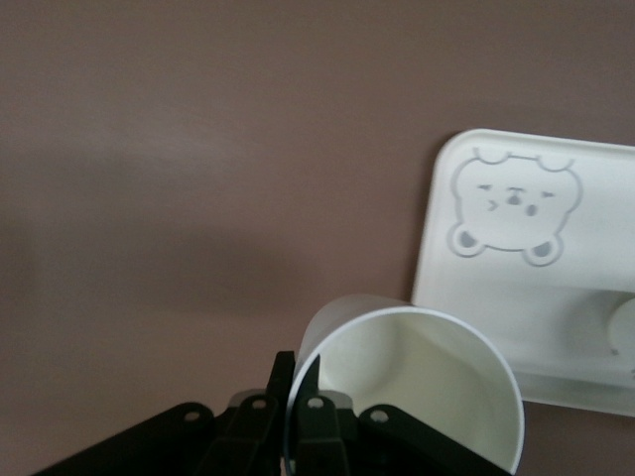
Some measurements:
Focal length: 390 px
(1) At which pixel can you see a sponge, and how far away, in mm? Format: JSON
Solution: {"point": null, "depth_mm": null}
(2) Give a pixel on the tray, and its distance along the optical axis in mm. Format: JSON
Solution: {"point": [525, 298], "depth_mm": 324}
